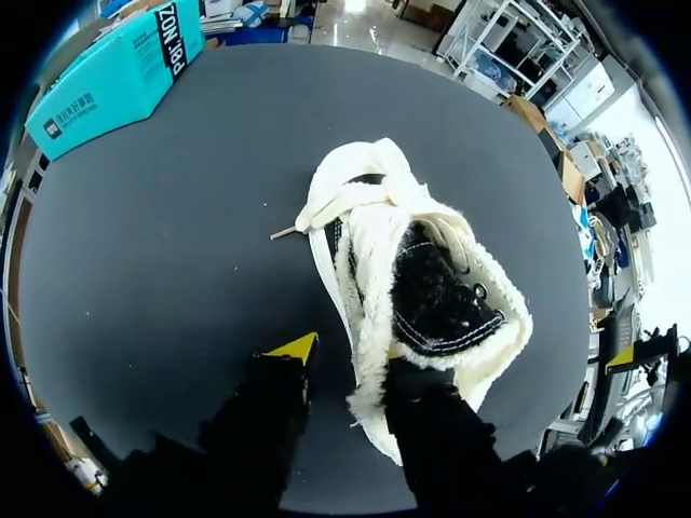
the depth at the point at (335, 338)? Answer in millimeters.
Around 162 millimeters
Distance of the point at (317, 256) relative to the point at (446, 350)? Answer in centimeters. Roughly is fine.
Around 12 centimeters
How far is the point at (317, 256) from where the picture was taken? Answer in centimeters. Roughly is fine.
Around 17 centimeters
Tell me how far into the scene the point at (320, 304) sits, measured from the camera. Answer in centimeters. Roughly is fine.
Around 17 centimeters
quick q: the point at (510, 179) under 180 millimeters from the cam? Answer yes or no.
No
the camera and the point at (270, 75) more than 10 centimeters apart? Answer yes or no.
Yes
